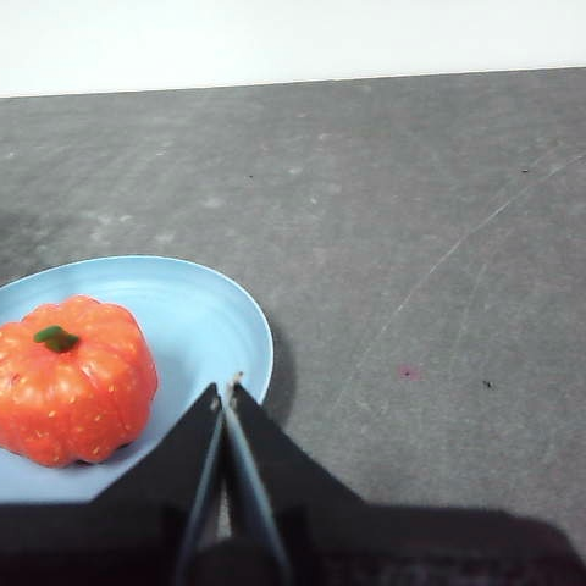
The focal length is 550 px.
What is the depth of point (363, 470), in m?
0.240
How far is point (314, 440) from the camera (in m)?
0.256
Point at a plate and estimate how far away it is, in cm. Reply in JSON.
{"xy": [192, 307], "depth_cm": 33.6}
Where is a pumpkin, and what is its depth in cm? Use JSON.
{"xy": [66, 380], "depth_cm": 22.6}
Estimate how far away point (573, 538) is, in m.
0.205
